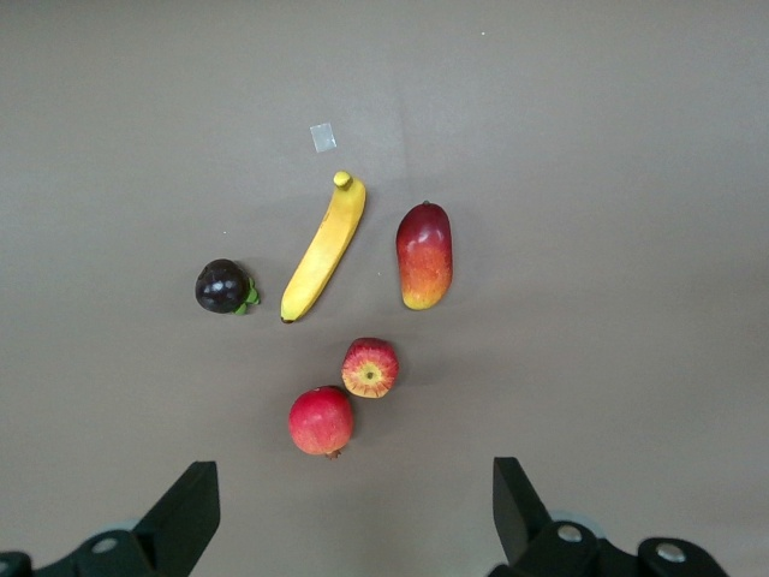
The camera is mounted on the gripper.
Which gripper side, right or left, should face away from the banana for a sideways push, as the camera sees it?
Right.
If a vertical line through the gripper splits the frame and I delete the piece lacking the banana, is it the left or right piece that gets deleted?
Right.
